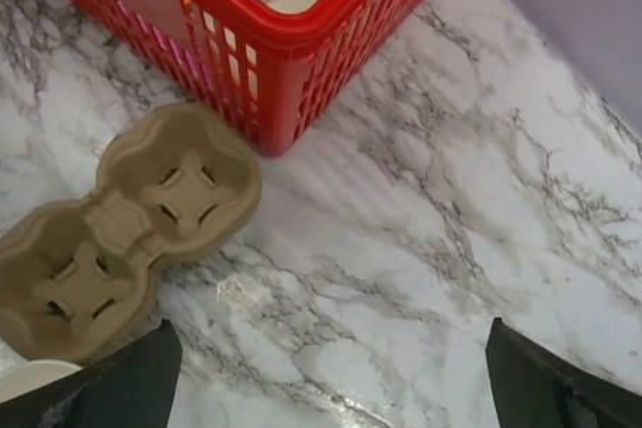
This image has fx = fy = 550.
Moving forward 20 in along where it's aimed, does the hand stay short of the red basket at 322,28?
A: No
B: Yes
A
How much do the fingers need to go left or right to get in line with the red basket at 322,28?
0.3 in to the left
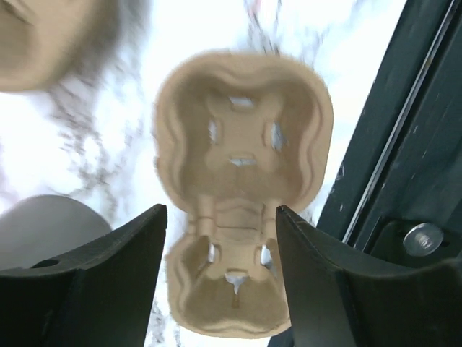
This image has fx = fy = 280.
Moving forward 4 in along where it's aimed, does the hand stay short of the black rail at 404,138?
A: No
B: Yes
A
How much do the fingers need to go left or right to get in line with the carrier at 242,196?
0.5 in to the right
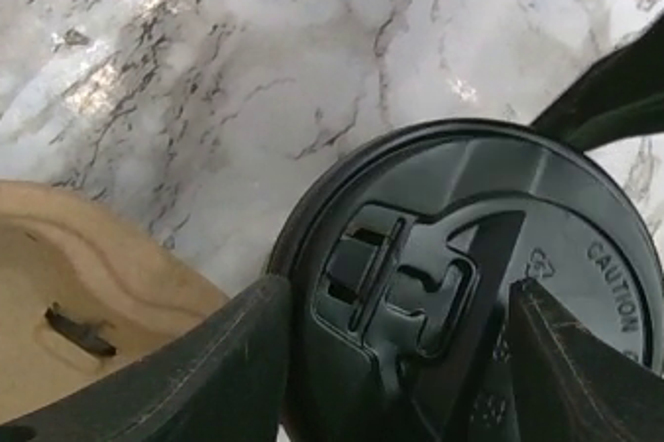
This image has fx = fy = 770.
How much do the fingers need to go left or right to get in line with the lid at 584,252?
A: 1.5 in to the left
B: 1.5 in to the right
B
